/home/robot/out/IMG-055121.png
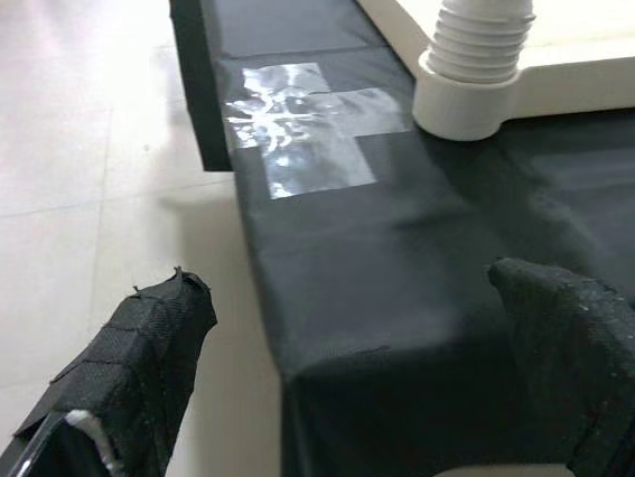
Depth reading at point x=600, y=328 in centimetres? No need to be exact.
7 centimeters
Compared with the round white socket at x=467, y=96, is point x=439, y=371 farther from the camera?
No
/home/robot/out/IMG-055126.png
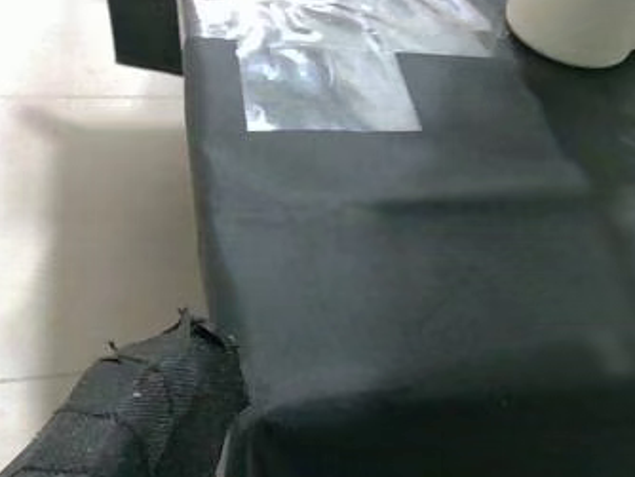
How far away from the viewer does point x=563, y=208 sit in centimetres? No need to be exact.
21 centimeters
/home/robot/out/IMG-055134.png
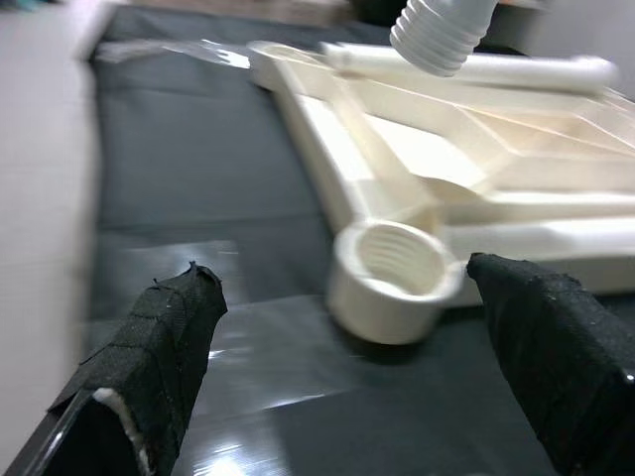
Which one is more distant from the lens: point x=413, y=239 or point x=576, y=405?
Point x=413, y=239
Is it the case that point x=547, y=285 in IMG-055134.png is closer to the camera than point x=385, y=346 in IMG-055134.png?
Yes
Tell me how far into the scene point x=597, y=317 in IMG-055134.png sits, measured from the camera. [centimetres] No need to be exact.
7 centimeters
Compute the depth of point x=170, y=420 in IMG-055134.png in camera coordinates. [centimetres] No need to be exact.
7 centimeters
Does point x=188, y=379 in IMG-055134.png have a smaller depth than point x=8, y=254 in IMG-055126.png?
Yes
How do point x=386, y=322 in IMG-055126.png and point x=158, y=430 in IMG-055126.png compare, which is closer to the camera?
Point x=158, y=430 in IMG-055126.png
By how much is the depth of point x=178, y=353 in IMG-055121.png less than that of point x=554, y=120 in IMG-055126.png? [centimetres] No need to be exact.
16 centimeters
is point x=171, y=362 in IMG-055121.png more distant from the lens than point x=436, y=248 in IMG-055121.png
No
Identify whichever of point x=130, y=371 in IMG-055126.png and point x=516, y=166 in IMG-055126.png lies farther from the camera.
Point x=516, y=166 in IMG-055126.png
